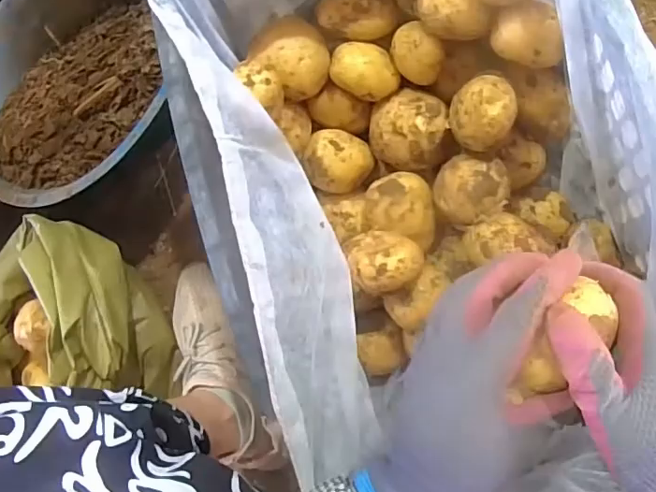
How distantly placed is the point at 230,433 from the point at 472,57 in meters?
0.451

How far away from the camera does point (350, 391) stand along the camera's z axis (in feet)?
1.436

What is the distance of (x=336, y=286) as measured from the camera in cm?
46.4

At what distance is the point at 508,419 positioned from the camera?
0.259m

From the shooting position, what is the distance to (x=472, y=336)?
0.270 m

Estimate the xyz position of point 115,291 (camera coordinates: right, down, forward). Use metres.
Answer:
(-0.241, 0.040, 0.618)

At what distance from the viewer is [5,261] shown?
0.624 metres

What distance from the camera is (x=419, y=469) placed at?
0.288 m

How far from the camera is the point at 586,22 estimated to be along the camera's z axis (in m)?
0.393

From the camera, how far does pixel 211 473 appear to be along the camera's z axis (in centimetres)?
37.4

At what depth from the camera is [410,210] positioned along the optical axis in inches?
21.44

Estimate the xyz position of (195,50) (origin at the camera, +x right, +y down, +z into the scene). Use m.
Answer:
(-0.117, -0.162, 0.453)

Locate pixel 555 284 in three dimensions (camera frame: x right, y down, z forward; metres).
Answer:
(0.109, 0.017, 0.263)
